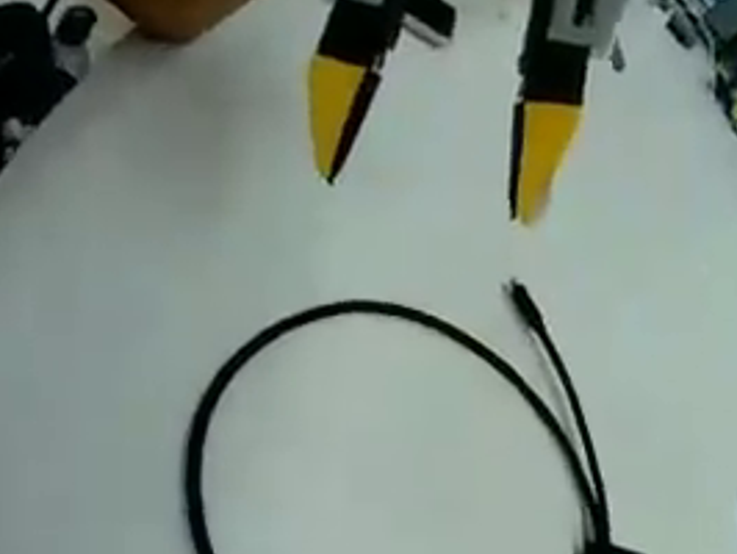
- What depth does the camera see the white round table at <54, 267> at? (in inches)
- 8.8 inches
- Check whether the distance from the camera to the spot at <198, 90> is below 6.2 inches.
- no
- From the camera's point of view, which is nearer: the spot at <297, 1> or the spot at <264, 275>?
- the spot at <264, 275>
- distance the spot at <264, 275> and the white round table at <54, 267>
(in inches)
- 4.0 inches
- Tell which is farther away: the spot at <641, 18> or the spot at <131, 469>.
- the spot at <641, 18>
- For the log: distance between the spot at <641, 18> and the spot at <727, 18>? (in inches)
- 211.9 inches
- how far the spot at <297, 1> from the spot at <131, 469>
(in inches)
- 13.8 inches
